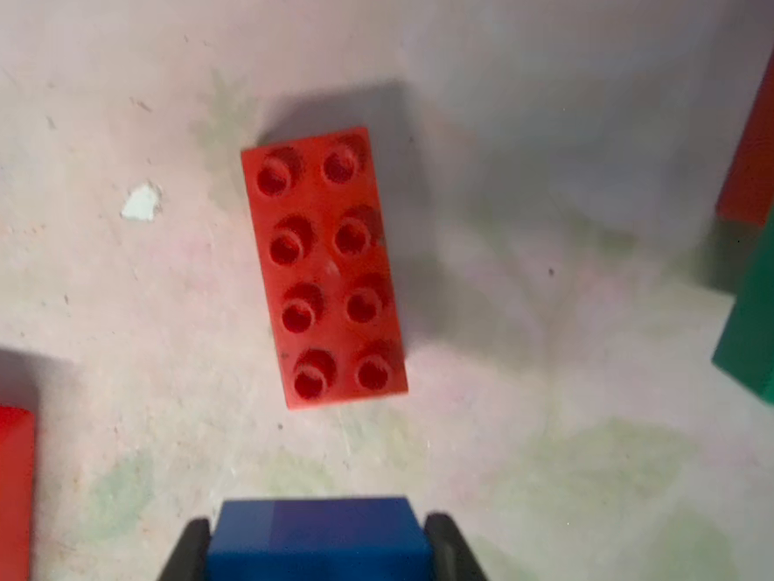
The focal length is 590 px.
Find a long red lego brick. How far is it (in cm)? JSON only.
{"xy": [317, 215], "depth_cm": 14.7}
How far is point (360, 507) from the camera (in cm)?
9.2
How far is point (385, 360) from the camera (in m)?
0.147
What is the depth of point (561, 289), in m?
0.162
